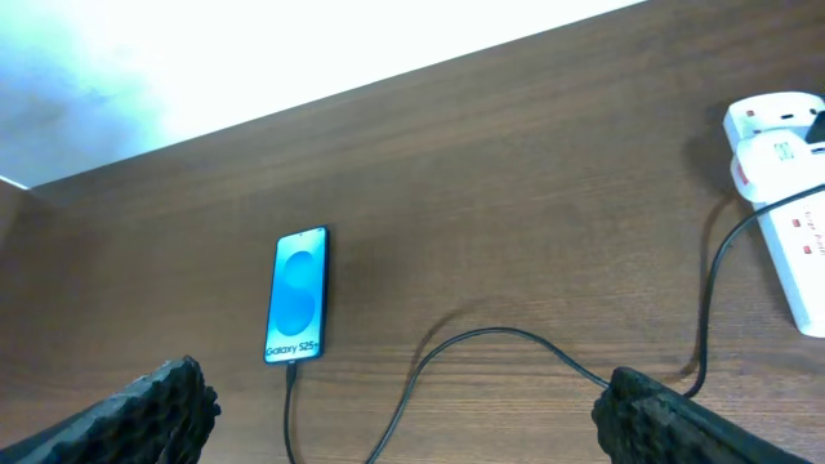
**Question:** Do I correct left or right to get aligned with the white adapter?
**Answer:** Right

**Question:** Is the gripper more to the left than the phone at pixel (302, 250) is? Yes or no?
**Answer:** No

**Question:** What's the approach-axis offset to the phone from the fingertips? Roughly is fine.
**Answer:** 38 centimeters

**Question:** The white adapter — depth? Roughly is fine.
**Answer:** 31 centimeters

